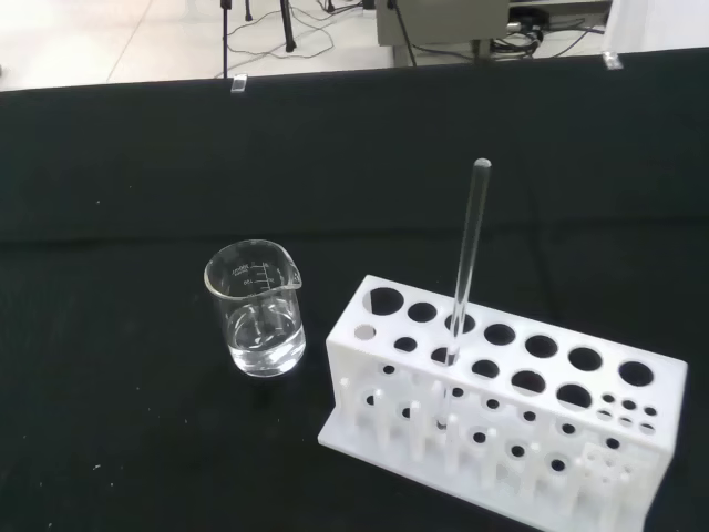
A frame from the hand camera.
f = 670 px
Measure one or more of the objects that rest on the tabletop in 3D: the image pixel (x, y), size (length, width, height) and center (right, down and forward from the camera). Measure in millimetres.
1. glass beaker: [254, 284], [67, 67, 99], [-77, 37, 554] mm

